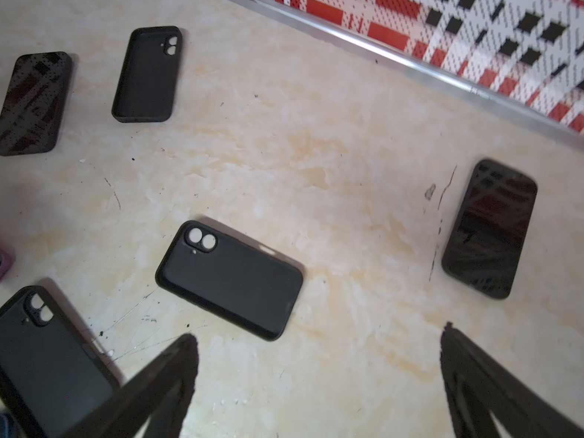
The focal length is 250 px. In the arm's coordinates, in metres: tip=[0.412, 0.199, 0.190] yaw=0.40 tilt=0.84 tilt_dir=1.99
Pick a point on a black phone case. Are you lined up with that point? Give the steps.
Black phone case: pixel (239, 282)
Spot straight below the gripper: (319, 328)
Offset right in the picture ≈ -0.087 m
Offset up in the picture ≈ 0.042 m
Picture right, in the arm's axes = (cos(yaw), sin(yaw)) = (cos(0.40), sin(0.40)) = (0.921, 0.389)
Picture up, in the arm's axes = (-sin(yaw), cos(yaw)) = (-0.389, 0.921)
Move = offset right × picture right + offset up × picture up = -0.087 × (0.921, 0.389) + 0.042 × (-0.389, 0.921) = (-0.096, 0.005) m
Goal = tip + move = (0.412, 0.199) + (-0.096, 0.005) = (0.316, 0.204) m
Length of the move = √((-0.096)² + 0.005²) = 0.096 m
Lined up (within 0.02 m)? 0.096 ≥ 0.02, so no
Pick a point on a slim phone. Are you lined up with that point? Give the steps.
Slim phone: pixel (483, 248)
Spot straight below the gripper: (319, 328)
Offset right in the picture ≈ 0.186 m
Offset up in the picture ≈ 0.077 m
Picture right, in the arm's axes = (cos(yaw), sin(yaw)) = (cos(0.40), sin(0.40)) = (0.921, 0.389)
Picture up, in the arm's axes = (-sin(yaw), cos(yaw)) = (-0.389, 0.921)
Move = offset right × picture right + offset up × picture up = 0.186 × (0.921, 0.389) + 0.077 × (-0.389, 0.921) = (0.141, 0.143) m
Goal = tip + move = (0.412, 0.199) + (0.141, 0.143) = (0.553, 0.342) m
Length of the move = √(0.141² + 0.143²) = 0.201 m
Lined up (within 0.02 m)? 0.201 ≥ 0.02, so no
